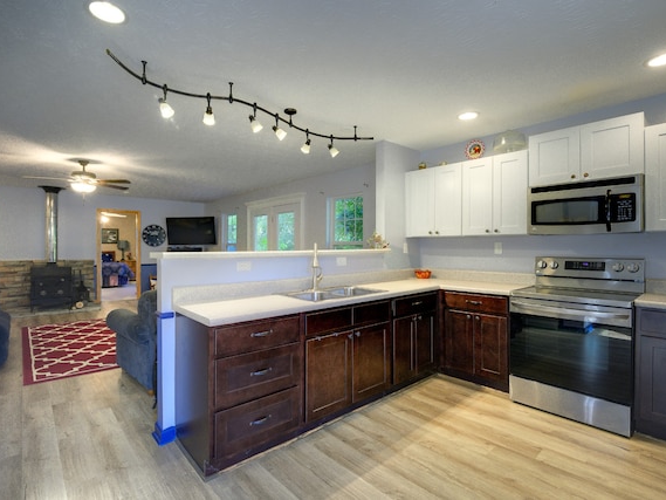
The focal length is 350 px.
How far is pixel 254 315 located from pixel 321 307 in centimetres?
49

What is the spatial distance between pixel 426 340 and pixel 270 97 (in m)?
2.46

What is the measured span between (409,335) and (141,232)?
287 inches

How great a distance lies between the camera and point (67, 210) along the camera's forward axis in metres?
7.14

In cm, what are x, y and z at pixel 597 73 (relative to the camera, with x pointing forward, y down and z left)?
(241, -118, -177)

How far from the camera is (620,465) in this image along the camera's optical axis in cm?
206

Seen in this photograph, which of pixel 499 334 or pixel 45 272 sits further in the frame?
pixel 45 272

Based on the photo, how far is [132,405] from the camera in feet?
9.03

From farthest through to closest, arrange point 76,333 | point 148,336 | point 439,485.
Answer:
1. point 76,333
2. point 148,336
3. point 439,485

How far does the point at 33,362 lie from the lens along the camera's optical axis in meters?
3.73

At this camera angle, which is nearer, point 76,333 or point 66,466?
point 66,466

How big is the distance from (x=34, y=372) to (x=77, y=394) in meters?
0.90

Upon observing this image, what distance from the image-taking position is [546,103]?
9.53ft

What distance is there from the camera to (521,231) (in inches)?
125

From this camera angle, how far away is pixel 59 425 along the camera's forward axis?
242 centimetres

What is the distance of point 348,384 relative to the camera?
2.53 m

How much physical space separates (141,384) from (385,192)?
119 inches

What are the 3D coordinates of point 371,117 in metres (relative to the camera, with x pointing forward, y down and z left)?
(3.19, -1.19, -0.35)

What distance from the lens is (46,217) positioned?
678 centimetres

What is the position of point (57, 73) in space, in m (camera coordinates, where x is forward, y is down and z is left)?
(2.36, -1.20, 1.88)

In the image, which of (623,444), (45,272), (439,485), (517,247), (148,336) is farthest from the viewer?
(45,272)

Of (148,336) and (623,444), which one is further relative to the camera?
(148,336)

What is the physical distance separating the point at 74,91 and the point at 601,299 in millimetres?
4128
